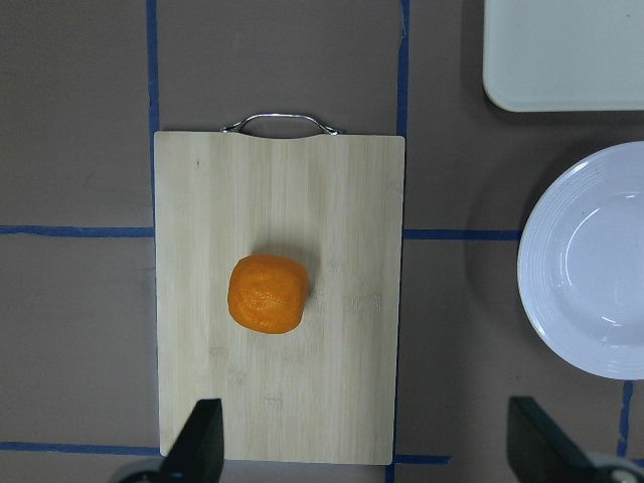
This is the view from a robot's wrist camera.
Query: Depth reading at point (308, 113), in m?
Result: Looks like 0.45 metres.
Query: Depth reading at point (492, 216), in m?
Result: Looks like 0.46 metres.
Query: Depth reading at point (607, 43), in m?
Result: Looks like 0.43 metres.
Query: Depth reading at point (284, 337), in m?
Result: Looks like 0.47 metres.
